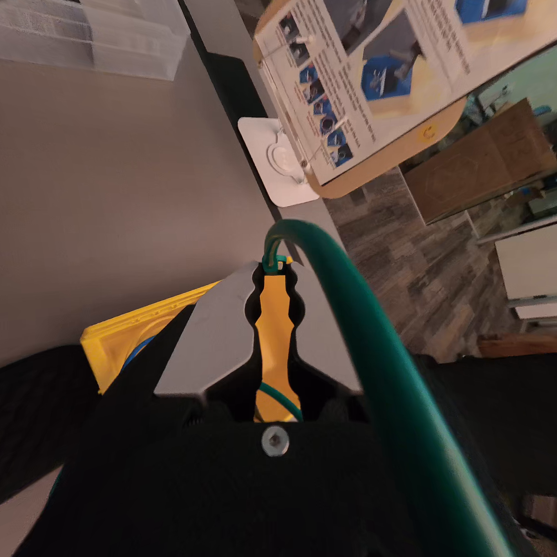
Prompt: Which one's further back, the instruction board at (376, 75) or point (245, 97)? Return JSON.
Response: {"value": "point (245, 97)"}

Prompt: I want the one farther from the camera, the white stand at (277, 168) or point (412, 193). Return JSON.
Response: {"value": "point (412, 193)"}

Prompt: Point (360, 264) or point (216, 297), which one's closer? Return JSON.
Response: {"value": "point (216, 297)"}

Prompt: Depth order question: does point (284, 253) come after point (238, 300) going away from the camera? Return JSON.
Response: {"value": true}

